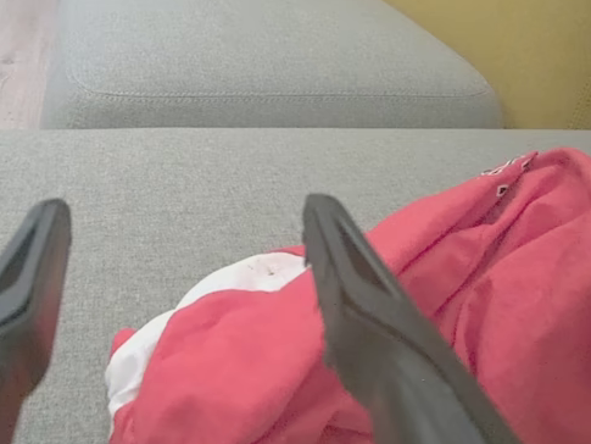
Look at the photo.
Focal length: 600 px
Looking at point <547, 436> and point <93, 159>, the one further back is point <93, 159>.
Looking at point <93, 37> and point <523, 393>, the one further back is point <93, 37>.
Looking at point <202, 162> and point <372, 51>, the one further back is point <372, 51>.
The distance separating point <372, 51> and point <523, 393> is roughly 24 in.
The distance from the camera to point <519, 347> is 9 in.
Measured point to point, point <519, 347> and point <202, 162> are 11 in apart.
